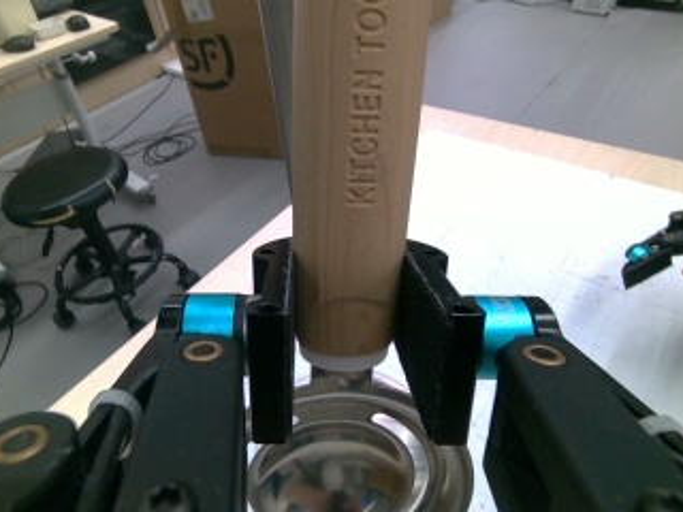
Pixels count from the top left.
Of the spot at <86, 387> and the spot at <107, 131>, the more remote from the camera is the spot at <107, 131>.
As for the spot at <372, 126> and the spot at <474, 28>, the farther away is the spot at <474, 28>.
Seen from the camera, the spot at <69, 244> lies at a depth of 159.5 centimeters.
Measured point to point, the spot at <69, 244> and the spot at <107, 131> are 84.5 centimeters apart.
